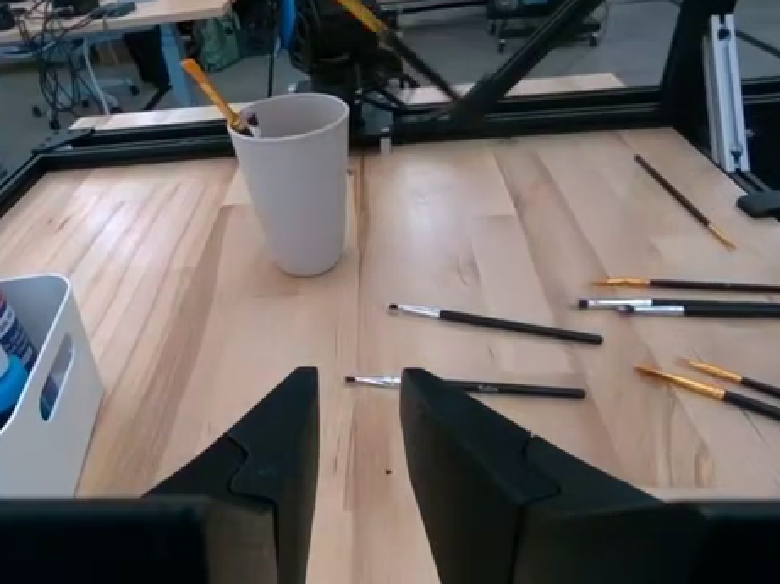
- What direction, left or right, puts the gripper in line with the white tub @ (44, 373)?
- left
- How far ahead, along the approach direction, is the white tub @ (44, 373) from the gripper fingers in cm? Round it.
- roughly 15 centimetres
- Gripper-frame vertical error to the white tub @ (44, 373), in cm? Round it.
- 7 centimetres down
